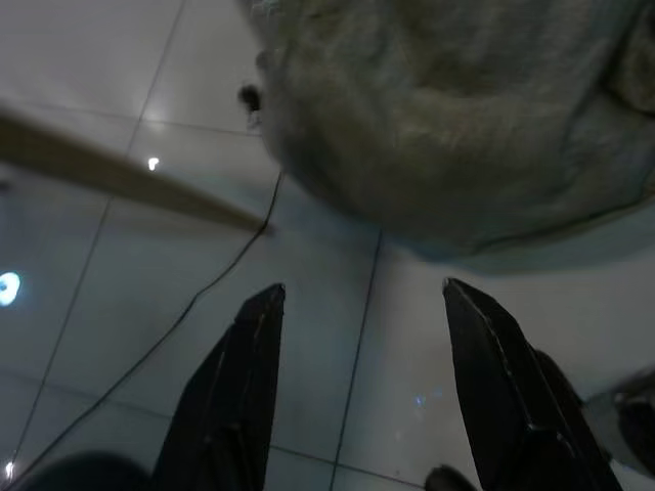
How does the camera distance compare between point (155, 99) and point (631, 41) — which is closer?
point (631, 41)

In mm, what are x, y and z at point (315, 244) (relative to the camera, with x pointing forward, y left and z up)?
(811, 33, -1)

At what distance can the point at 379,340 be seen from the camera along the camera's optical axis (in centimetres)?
75.4

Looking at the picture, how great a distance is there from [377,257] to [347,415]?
28.5 centimetres

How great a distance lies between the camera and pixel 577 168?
0.40 m

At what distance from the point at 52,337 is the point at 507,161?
2.970ft

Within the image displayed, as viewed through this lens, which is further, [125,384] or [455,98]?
[125,384]

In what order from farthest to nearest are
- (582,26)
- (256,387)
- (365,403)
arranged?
(365,403)
(582,26)
(256,387)

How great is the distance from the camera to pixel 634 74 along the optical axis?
38.0 cm

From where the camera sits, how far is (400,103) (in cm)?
40.0

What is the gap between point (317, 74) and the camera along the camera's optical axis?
42.8 centimetres

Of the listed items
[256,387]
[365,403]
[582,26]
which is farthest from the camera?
[365,403]

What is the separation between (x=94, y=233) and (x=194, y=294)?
0.899 feet

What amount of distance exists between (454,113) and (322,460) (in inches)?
24.31

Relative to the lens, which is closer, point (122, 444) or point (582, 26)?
point (582, 26)

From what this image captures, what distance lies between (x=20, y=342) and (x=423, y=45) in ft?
3.11

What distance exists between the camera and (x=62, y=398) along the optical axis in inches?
32.42

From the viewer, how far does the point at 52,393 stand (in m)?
0.83

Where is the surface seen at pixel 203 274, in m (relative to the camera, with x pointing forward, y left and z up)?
(0.823, 0.253, -0.059)

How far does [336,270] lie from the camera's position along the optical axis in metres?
0.80

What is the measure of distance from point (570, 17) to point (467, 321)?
1.156 feet

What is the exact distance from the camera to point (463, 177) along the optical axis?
40.8cm

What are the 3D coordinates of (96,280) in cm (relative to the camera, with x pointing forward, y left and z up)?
(86.1, 48.4, -7.4)
